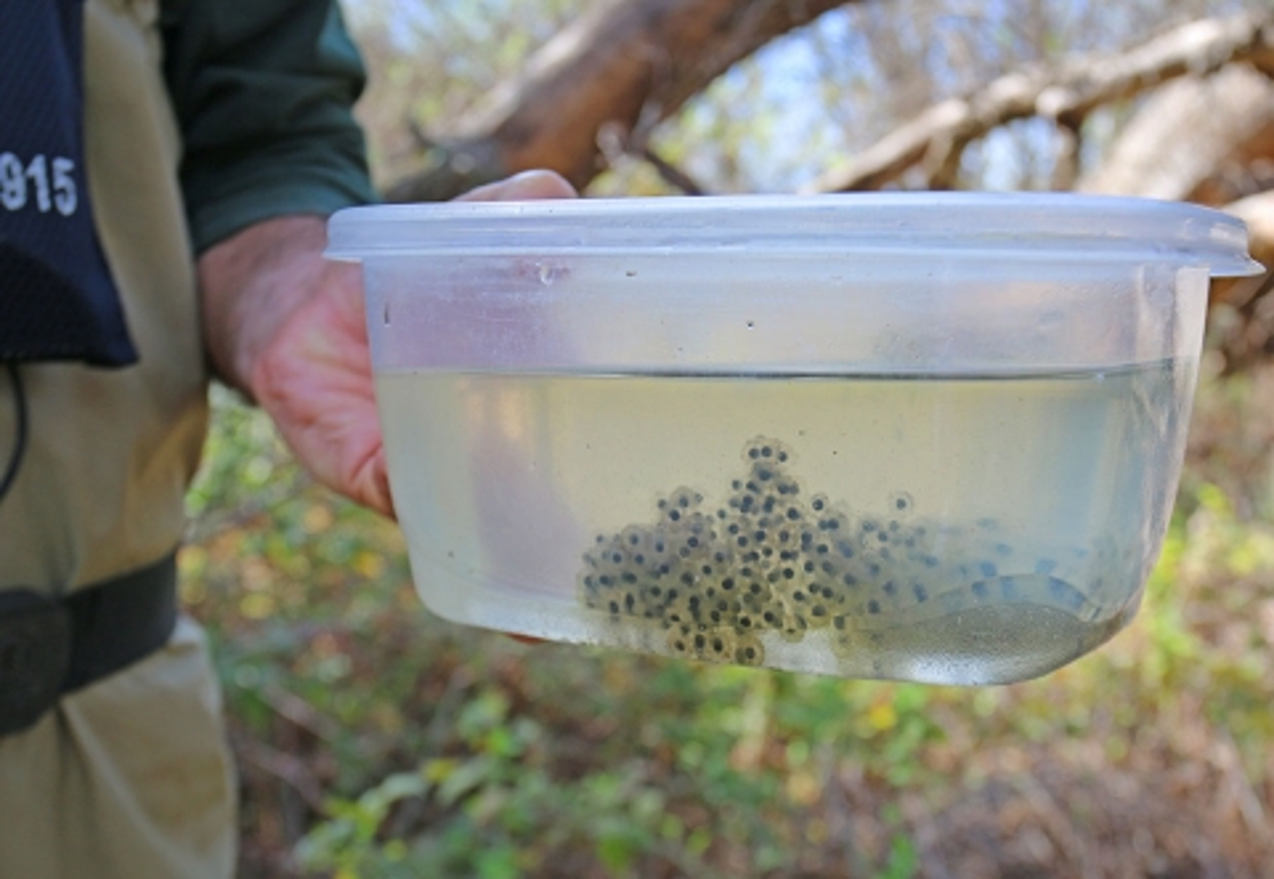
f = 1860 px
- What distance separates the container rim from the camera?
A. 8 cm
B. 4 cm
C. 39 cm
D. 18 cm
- C.
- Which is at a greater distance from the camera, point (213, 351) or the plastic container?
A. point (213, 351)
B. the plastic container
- A.
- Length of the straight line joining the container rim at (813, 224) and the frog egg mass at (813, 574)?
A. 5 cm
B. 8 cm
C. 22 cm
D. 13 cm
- B.
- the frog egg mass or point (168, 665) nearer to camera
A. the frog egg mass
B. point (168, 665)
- A.
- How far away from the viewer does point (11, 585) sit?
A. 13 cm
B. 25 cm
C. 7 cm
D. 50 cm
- D.
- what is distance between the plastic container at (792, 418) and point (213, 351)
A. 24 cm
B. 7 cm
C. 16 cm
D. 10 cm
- A.
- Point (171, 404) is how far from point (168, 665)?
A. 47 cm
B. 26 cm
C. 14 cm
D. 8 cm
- D.
